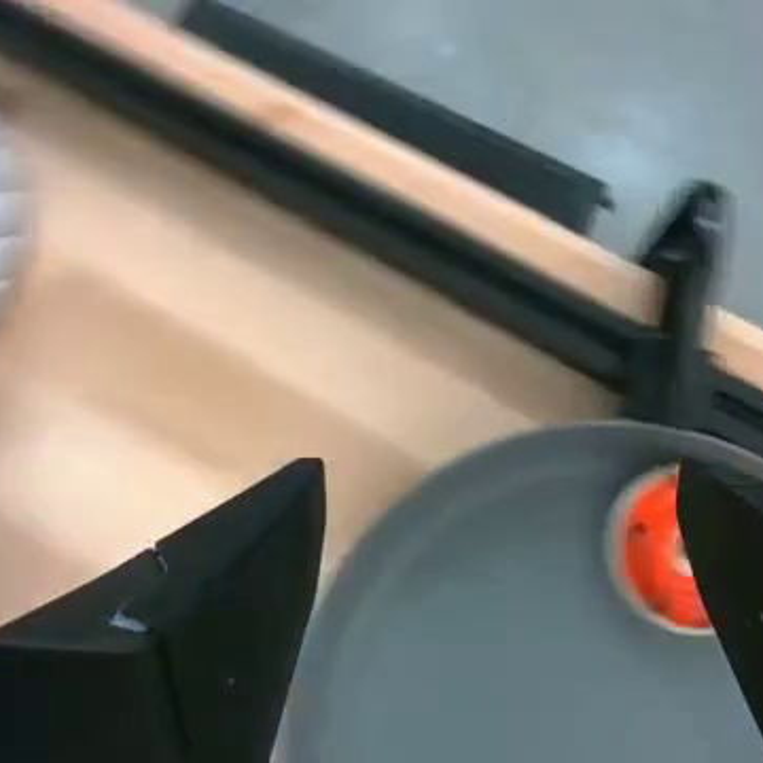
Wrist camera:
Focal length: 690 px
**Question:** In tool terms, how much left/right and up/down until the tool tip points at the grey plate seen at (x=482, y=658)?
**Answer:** Left 0.1 cm / down 10.4 cm.

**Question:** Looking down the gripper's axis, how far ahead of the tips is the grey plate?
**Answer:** 7.7 cm.

